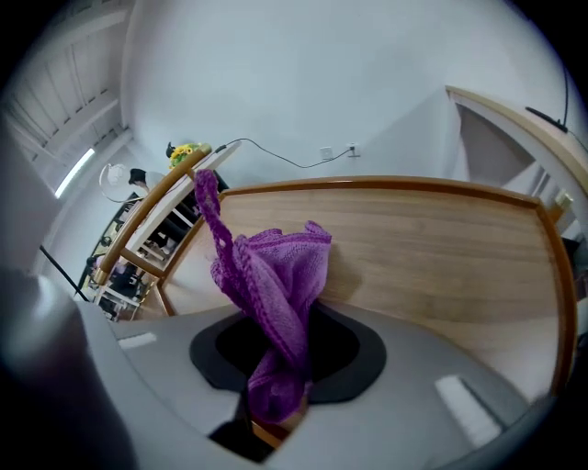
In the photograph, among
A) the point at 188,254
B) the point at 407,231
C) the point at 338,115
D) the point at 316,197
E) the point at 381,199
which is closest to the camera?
the point at 407,231

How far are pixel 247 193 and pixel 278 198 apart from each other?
102 millimetres

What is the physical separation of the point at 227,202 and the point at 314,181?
0.728 feet

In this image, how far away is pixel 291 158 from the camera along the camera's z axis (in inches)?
40.73

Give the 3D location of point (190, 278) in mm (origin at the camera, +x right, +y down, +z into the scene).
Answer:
(-182, 84, 203)

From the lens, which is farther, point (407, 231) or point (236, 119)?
point (236, 119)

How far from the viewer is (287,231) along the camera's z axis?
182 millimetres

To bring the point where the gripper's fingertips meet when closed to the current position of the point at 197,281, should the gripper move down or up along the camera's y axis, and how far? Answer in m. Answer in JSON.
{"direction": "down", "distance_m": 0.030}

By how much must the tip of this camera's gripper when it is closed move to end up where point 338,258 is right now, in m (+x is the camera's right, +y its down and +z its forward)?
(0.051, -0.026, 0.026)

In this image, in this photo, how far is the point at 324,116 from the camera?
25.84 inches

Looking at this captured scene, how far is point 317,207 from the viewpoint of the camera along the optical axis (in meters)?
0.186

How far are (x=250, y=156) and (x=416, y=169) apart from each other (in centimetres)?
132.4

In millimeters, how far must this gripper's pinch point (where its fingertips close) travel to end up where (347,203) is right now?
132

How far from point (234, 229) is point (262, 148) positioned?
42.76 inches

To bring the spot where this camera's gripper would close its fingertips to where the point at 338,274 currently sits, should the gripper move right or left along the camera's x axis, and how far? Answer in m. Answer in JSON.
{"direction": "right", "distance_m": 0.049}

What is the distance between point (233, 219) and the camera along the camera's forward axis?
254mm

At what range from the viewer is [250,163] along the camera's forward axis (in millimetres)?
1277

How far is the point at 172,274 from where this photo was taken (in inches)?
9.16

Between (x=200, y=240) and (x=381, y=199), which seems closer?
(x=381, y=199)

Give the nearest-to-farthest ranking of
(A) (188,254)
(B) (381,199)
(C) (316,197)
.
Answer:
(B) (381,199)
(C) (316,197)
(A) (188,254)

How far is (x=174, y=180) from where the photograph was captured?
243 millimetres

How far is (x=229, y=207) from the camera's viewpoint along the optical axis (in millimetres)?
291

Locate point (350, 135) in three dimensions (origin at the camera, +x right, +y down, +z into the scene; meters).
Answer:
(0.332, -0.563, 0.683)

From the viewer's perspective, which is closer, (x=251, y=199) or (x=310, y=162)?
(x=251, y=199)

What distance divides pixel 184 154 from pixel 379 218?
37.71 inches

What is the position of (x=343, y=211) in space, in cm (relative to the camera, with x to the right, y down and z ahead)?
(6.1, -2.4, 16.4)

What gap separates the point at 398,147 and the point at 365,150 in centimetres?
19.4
